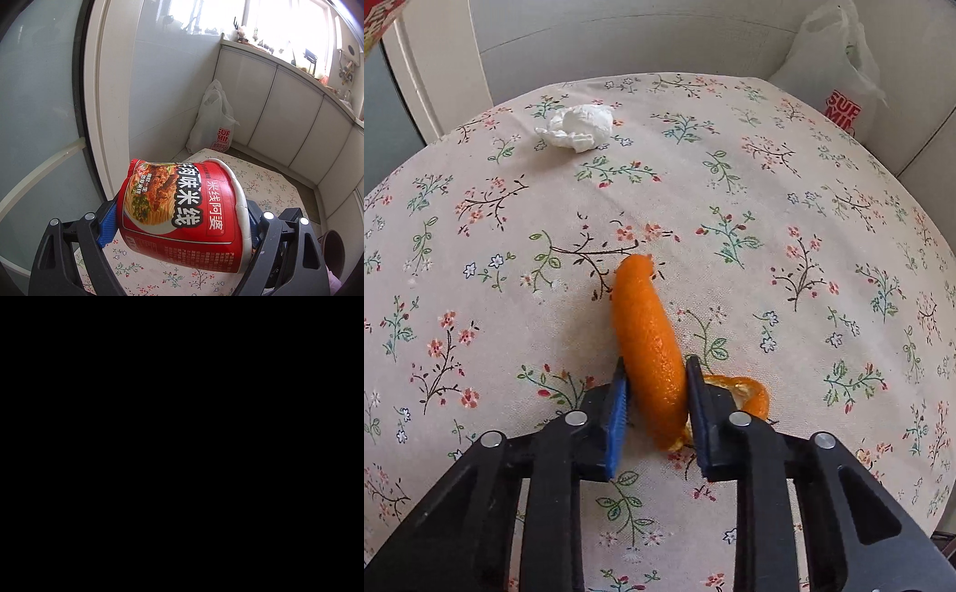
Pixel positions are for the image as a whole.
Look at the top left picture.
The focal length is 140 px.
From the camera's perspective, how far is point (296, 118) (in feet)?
2.25

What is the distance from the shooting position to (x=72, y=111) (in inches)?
5.14

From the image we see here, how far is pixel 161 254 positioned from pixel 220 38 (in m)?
1.02

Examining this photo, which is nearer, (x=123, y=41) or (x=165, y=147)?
(x=123, y=41)

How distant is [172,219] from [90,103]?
15.2 centimetres

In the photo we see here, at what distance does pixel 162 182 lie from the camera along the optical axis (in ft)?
0.29

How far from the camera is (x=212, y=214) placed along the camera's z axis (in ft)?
0.24

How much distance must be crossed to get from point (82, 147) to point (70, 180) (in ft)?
0.18

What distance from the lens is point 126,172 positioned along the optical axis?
270mm

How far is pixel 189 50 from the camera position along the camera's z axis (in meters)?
0.47

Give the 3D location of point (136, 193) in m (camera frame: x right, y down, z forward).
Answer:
(-0.028, 0.027, 0.086)

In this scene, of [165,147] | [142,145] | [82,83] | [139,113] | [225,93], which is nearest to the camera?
[82,83]

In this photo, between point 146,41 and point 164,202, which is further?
point 146,41

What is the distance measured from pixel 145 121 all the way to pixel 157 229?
421 millimetres

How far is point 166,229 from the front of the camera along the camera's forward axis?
72mm

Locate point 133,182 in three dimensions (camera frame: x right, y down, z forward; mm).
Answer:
(-32, 22, 91)

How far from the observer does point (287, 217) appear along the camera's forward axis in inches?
5.57
